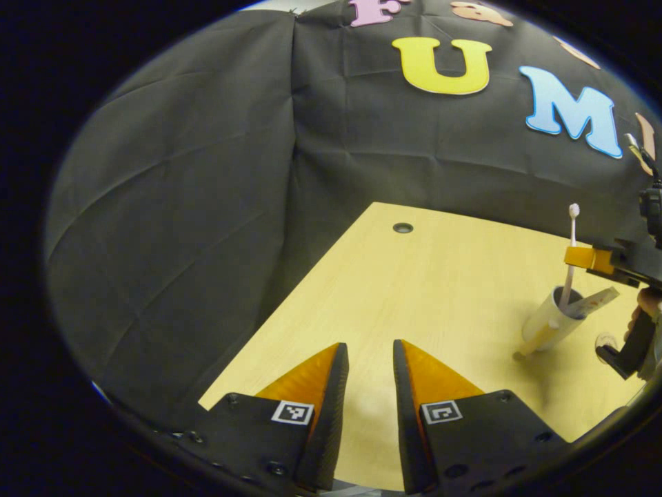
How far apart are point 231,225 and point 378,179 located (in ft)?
1.899

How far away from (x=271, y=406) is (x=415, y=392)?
0.067 m

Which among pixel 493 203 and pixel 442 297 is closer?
pixel 442 297

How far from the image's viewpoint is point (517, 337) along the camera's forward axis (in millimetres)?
248

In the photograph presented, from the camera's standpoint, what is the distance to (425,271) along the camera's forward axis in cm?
44.8

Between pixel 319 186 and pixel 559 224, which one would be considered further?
pixel 319 186

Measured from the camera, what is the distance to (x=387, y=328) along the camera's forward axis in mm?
341

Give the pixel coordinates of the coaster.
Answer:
(604, 339)

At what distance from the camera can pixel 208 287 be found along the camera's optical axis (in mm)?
705

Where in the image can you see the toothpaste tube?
[596, 299]

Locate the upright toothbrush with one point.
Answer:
(572, 238)

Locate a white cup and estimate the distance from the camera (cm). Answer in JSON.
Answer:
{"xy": [546, 322], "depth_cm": 18.9}

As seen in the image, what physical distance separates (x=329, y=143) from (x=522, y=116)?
2.421 ft

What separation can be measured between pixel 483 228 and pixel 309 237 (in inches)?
30.73

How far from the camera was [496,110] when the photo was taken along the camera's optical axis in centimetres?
41.6

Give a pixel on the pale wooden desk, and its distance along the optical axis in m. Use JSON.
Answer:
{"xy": [440, 290], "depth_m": 0.392}

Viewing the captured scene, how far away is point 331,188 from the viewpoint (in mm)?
903

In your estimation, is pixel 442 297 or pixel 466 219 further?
pixel 466 219

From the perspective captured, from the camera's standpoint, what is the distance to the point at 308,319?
1.266 feet

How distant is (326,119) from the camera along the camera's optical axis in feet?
2.510

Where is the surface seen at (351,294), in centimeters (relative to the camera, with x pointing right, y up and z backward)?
(3.9, -10.3, -42.7)

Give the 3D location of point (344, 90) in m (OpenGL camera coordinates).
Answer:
(0.012, 0.710, -0.664)
